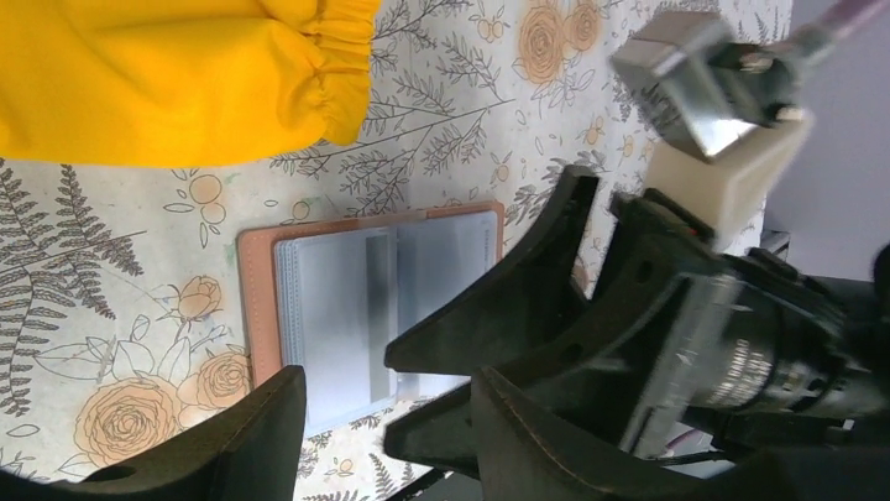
Question: What sign is the yellow cloth at [161, 83]'s horizontal offset from centre if leftward counts as positive, negative or positive?
Answer: positive

Question: Which side edge of the image, right or left, would the yellow cloth at [161, 83] reach first if pushed sideways along the shortest route out?
Answer: left

